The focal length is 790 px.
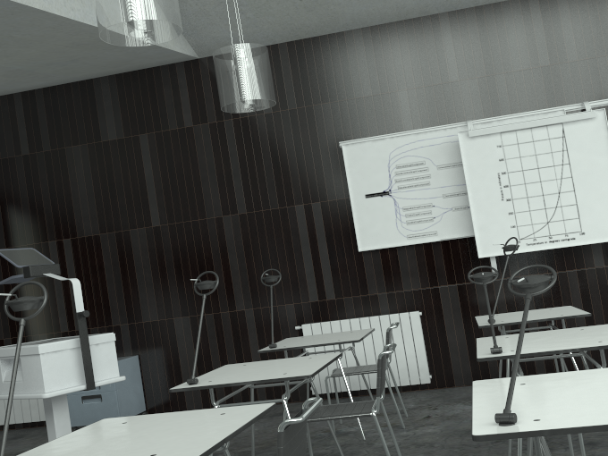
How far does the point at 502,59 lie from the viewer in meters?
6.87

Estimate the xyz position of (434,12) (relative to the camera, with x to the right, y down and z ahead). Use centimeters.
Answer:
(115, -190, 700)

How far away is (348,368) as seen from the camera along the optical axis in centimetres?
574

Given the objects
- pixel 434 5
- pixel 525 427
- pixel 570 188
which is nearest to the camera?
pixel 525 427

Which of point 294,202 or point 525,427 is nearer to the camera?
point 525,427

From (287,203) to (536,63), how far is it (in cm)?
248

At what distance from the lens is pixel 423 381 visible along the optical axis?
6797mm

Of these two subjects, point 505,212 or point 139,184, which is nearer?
point 505,212

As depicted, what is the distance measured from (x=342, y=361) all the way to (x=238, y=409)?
416 centimetres

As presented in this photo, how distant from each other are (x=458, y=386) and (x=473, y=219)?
1460 millimetres

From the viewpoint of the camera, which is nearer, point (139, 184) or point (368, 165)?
point (368, 165)

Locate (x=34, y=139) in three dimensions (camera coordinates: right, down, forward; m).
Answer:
(-2.62, -0.86, 7.74)

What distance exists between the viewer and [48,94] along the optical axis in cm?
775

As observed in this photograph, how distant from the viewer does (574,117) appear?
6458 millimetres

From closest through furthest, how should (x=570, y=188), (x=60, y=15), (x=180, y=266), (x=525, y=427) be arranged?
(x=525, y=427)
(x=60, y=15)
(x=570, y=188)
(x=180, y=266)

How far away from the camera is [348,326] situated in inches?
273

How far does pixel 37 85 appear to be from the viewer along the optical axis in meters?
7.55

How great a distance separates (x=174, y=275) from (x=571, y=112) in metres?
3.81

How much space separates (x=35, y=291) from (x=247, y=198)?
2290mm

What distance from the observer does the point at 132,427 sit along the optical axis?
2763 millimetres

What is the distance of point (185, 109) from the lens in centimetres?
744

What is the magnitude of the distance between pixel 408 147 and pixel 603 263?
1.91 m

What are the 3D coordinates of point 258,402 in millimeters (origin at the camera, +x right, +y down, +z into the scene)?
(-218, 844, 3816)
